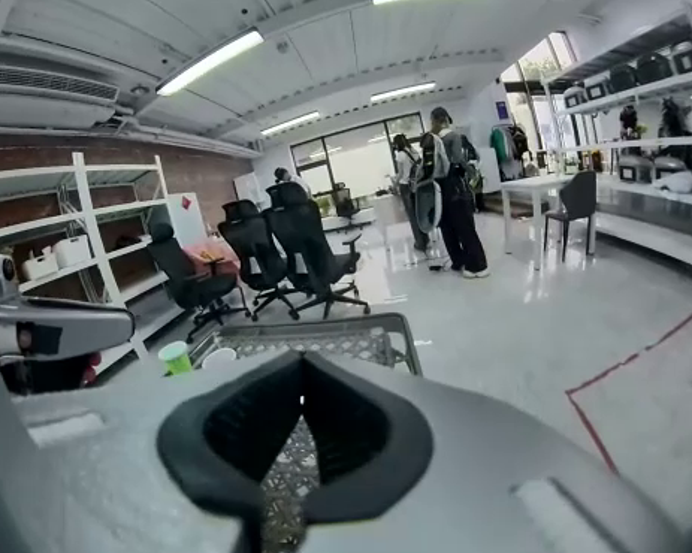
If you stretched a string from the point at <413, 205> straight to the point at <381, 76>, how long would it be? 2.38 meters
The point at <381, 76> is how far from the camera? 2.94 meters
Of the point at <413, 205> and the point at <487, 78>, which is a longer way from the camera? The point at <487, 78>
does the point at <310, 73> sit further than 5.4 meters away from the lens No
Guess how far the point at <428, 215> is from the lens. 2.01 meters
